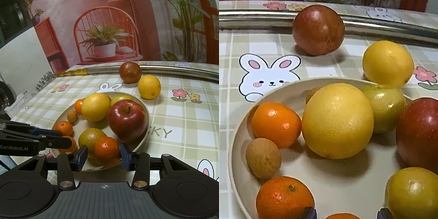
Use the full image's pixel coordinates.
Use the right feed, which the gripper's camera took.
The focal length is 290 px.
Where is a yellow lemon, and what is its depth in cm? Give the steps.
Pixel: (388, 64)
Opposite edges: (362, 58), (413, 69)
Size in the image = sqrt((413 - 362)**2 + (69 - 58)**2) = 52 px
Real size ~ 5.8 cm
Distance from the camera = focal length * real size / size in the image = 290 * 5.8 / 52 = 32.3 cm
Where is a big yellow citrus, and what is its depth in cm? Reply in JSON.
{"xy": [338, 120], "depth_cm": 20.3}
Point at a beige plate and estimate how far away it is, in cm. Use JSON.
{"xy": [347, 179], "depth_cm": 22.3}
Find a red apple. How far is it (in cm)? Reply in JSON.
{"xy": [434, 135], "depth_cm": 20.6}
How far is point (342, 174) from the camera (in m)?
0.226
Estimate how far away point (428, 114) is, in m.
0.212
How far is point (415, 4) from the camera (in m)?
0.779
